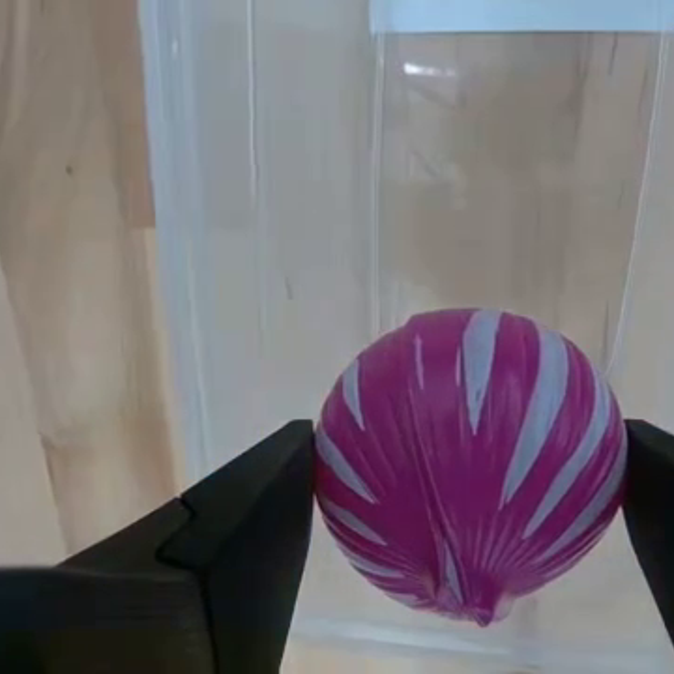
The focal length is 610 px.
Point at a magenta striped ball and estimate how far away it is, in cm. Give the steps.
Location: (472, 429)
Opposite edges: (341, 549), (592, 368)
Span in pixels = sqrt((592 - 341)^2 + (549 - 368)^2) = 309 px
Physical span ≈ 4.8 cm
Depth = focal length * physical span / span in pixels = 610 * 4.8 / 309 = 9.5 cm
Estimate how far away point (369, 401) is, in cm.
9.2
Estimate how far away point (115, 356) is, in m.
0.209
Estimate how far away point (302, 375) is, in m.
0.204
